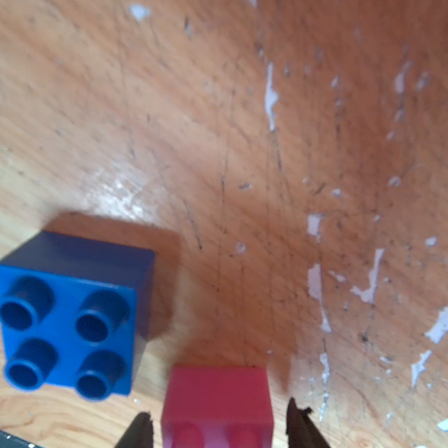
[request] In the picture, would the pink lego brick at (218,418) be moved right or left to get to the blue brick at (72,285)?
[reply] left
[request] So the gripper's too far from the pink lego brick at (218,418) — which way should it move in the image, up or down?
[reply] up
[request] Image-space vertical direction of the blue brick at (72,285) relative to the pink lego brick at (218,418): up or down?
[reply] up
